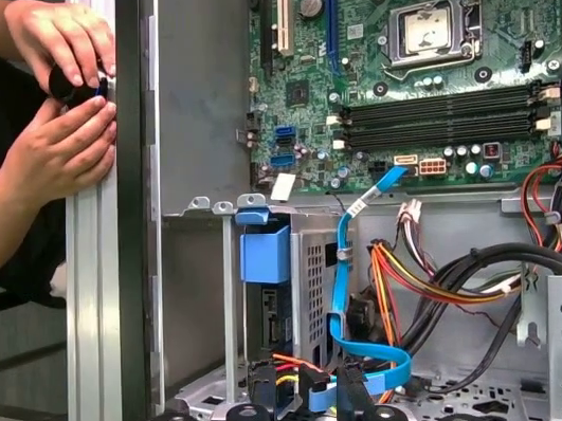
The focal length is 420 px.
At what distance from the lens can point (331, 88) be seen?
36.0cm

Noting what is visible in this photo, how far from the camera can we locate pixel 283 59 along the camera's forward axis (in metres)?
0.379

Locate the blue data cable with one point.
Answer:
[341, 313]

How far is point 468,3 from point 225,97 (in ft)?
0.661

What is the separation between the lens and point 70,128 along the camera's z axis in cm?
44.4

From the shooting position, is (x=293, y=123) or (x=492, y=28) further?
(x=293, y=123)

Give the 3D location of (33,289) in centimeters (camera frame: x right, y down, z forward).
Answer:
(-50.8, 16.1, 84.2)

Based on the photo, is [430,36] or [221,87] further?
[221,87]

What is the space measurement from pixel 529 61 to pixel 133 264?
29.5 centimetres

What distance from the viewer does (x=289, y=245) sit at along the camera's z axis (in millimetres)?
233

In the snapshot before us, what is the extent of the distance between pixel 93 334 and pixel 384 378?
0.427 m

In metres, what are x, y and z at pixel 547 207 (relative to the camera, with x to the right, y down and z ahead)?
(0.183, -0.002, 0.287)

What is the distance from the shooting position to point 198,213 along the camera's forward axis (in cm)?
25.5

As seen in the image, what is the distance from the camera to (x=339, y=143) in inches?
13.12

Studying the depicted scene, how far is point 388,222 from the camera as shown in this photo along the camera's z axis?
13.70 inches

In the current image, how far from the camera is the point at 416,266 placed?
33.4 centimetres

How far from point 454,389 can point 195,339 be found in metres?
0.187

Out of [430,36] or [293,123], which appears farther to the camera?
[293,123]
